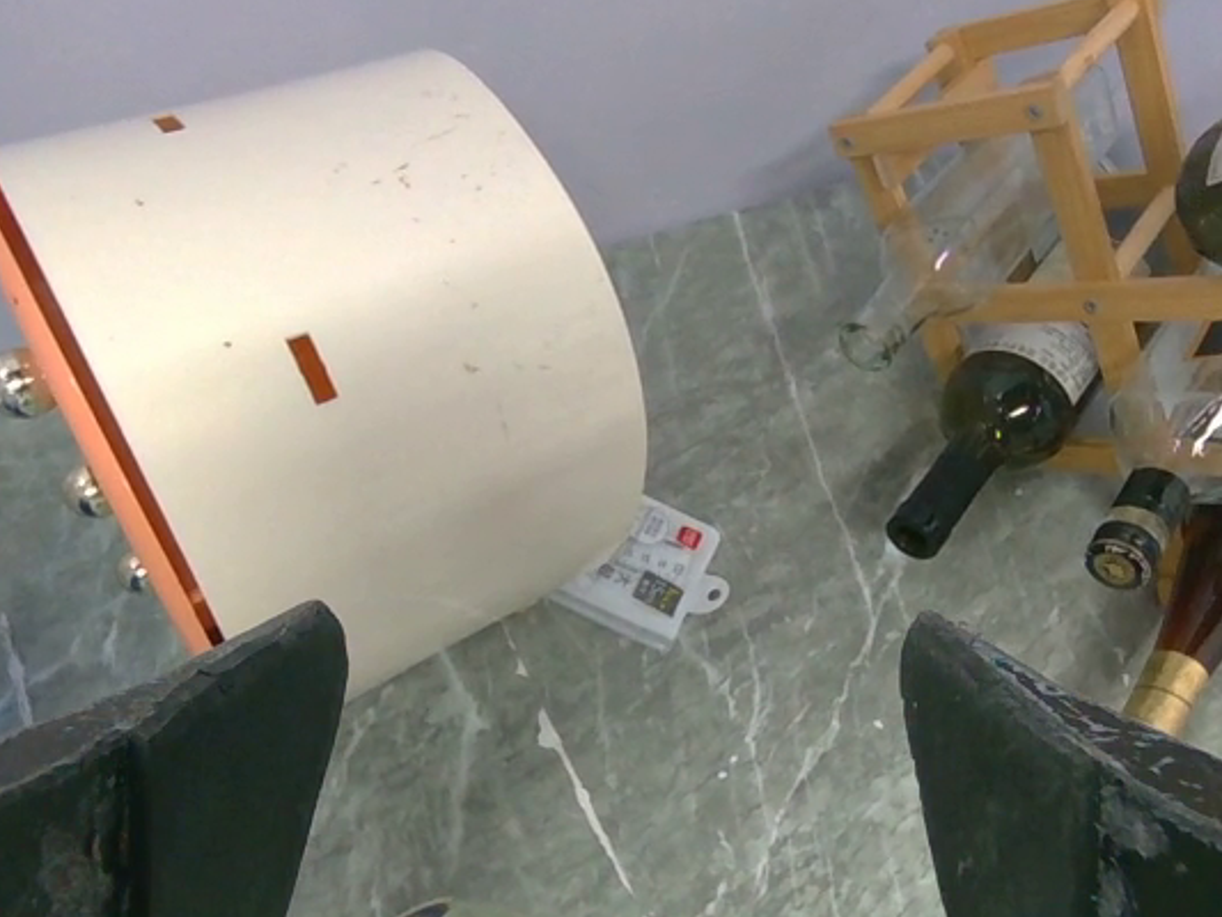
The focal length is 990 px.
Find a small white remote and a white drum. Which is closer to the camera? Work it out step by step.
Small white remote: pixel (654, 578), depth ≈ 55.1 cm
White drum: pixel (356, 345), depth ≈ 30.9 cm
Compare the depths: 30.9 < 55.1
Closer to the camera: white drum
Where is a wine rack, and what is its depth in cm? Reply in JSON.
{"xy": [1158, 299], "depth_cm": 47.3}
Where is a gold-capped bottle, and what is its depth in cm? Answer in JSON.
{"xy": [1216, 620], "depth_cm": 51.6}
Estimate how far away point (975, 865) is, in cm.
11.4
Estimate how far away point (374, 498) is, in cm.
31.7
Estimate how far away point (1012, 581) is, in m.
0.597
